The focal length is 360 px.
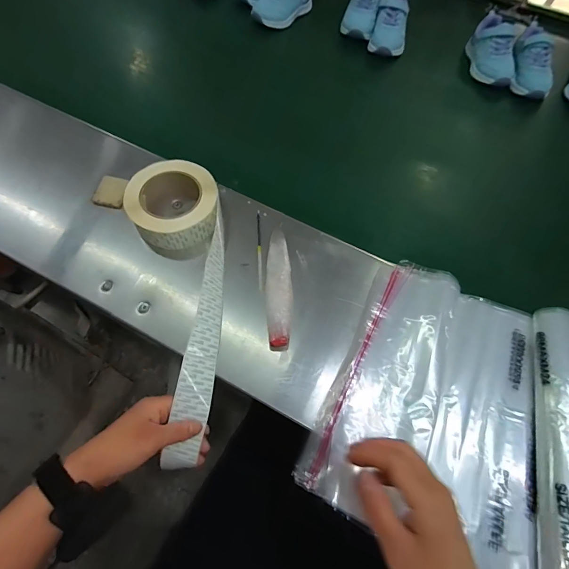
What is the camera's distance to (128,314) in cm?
44.8

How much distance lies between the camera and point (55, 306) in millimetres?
1219

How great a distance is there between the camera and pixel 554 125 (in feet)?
2.209

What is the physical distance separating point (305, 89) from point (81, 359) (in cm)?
92.4

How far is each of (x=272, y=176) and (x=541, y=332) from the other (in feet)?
2.244

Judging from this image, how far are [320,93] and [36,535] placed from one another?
2.891 ft

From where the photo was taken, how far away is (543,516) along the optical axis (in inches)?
13.46

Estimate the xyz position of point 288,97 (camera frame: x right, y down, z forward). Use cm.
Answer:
(1.1, -43.9, 85.3)

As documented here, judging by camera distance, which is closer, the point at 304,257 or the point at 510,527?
the point at 510,527

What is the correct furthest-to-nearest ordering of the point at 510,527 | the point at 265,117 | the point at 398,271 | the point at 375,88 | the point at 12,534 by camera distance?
the point at 265,117
the point at 375,88
the point at 398,271
the point at 510,527
the point at 12,534

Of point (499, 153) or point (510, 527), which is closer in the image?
point (510, 527)

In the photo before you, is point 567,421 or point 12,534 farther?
point 567,421

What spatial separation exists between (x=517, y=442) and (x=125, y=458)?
40.0cm

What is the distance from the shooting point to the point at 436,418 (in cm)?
38.9

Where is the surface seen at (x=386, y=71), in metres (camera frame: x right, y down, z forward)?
(0.216, -0.450, 0.767)

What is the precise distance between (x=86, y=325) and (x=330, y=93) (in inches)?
36.78

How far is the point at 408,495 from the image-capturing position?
0.261 metres

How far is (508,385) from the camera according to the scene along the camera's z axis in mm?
412

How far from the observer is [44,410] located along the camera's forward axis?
82.4cm

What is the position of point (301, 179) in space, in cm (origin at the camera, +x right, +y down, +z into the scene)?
(4.2, -26.2, 90.8)

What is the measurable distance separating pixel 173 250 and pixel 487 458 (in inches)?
17.41

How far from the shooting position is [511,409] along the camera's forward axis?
396 mm

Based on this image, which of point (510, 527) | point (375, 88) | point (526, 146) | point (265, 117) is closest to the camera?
point (510, 527)
